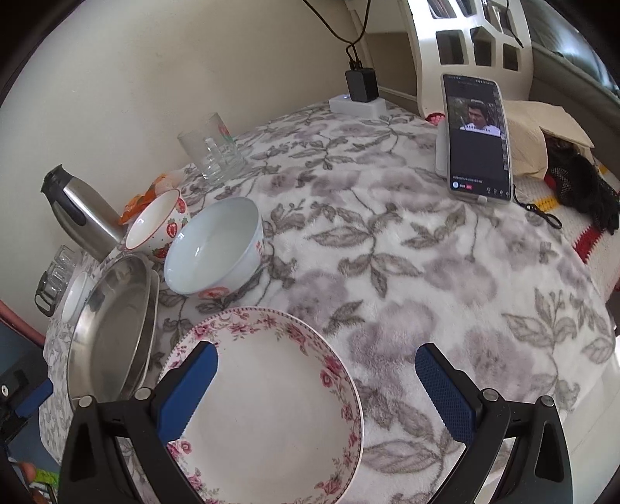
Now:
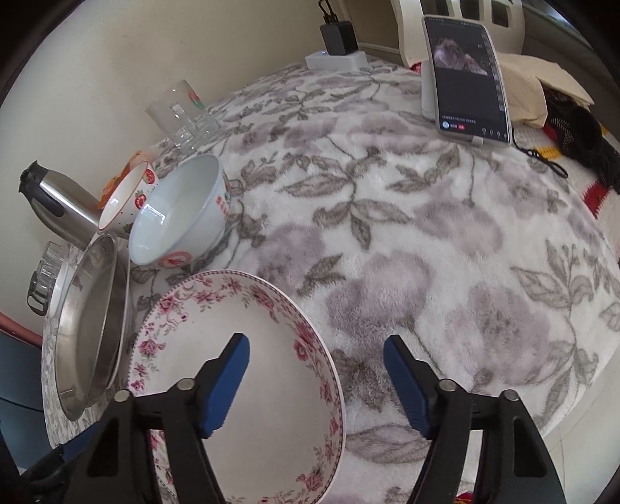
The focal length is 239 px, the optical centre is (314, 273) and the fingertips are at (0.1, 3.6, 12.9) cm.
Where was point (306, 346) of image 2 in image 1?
[331, 375]
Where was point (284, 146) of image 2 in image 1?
[311, 194]
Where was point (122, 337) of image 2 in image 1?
[149, 355]
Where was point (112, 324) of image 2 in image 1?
[142, 343]
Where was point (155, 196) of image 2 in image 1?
[190, 229]
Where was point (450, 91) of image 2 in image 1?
[461, 152]
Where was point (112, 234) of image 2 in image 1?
[142, 256]
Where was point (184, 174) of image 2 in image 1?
[219, 212]
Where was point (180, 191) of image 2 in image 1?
[215, 227]
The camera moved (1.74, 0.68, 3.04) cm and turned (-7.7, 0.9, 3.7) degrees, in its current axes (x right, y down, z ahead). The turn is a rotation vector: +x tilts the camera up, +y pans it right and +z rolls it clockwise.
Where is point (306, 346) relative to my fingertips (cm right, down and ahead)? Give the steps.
Same point in image 1: (331, 375)
Lens distortion: too large to triangulate
Depth by eye ≈ 12.7 cm
Right of the camera = (x - centre x) * depth / focal length = (306 - 314) * 12.7 / 239 = -0.4 cm
Down from the camera = (y - centre y) * depth / focal length = (346 - 273) * 12.7 / 239 = 3.9 cm
From the fingertips = (right, down, depth) - fingertips = (-0.4, 3.9, 12.7) - (0.1, 3.6, 12.9) = (-0.5, 0.3, -0.2) cm
Would the fingertips close on that exact spot? yes
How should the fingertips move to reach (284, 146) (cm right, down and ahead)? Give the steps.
Same point in image 1: (311, 194)
Lens distortion: too large to triangulate
Depth by eye ≈ 23.0 cm
Right of the camera ≈ -3.3 cm
Down from the camera ≈ -13.7 cm
From the fingertips = (right, down, depth) - fingertips = (-3.3, -13.7, 23.0) - (0.1, 3.6, 12.9) = (-3.4, -17.3, 10.1) cm
Would the fingertips close on that exact spot? no
